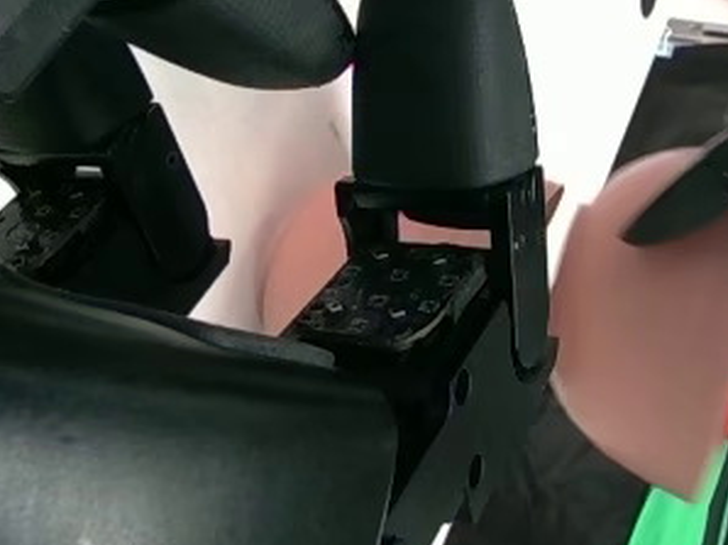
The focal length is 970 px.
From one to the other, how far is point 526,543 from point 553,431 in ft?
0.351

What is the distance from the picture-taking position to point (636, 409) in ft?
1.002

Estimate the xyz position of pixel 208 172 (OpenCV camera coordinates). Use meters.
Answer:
(-0.054, -0.035, 0.339)

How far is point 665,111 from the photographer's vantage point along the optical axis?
1012mm

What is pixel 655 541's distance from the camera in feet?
2.903

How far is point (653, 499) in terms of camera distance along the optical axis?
888 mm

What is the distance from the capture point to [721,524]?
1066 millimetres

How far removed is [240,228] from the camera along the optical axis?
14.37 inches

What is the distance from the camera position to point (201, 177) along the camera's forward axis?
0.335 meters

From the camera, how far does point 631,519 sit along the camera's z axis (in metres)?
0.873

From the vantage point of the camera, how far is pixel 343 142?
417 mm

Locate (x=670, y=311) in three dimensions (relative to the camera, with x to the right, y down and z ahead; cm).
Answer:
(9.3, 1.2, 29.1)

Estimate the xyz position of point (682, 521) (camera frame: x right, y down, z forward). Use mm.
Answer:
(301, 234, 919)

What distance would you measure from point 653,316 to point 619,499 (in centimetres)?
63.5
